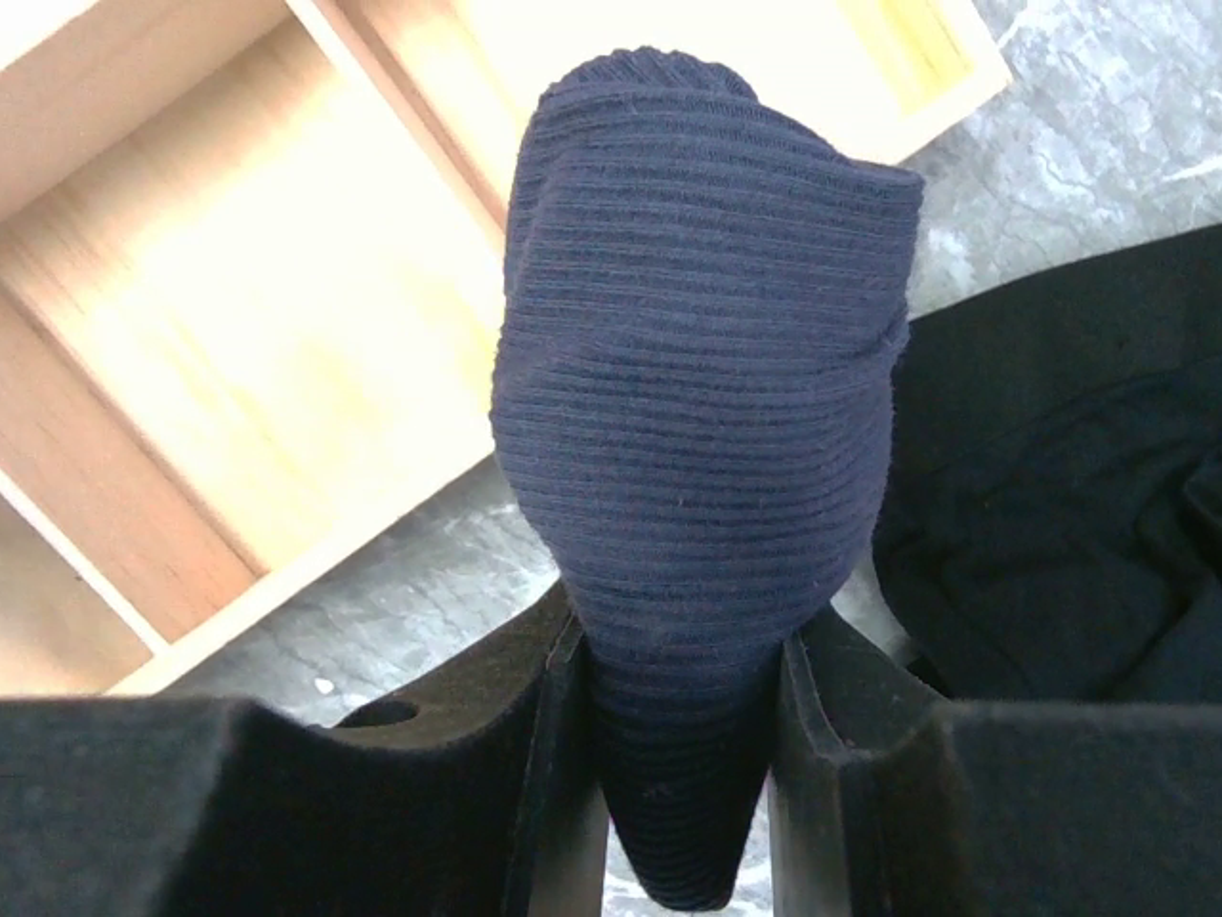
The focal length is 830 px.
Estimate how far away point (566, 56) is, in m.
0.210
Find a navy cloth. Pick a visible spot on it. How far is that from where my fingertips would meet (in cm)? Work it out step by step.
Where the fingertips would meet: pixel (696, 559), depth ~ 14.9 cm
Navy cloth: pixel (711, 243), depth ~ 8.3 cm
Ahead = object depth - fingertip depth = 8.3 - 14.9 = -6.6 cm
Right of the fingertips ~ 0.4 cm
Down from the fingertips ~ -4.0 cm
Total distance = sqrt(ahead**2 + right**2 + down**2) = sqrt((-6.6)**2 + 0.4**2 + (-4.0)**2) = 7.7 cm
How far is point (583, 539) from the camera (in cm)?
9.2
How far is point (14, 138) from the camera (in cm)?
18.2
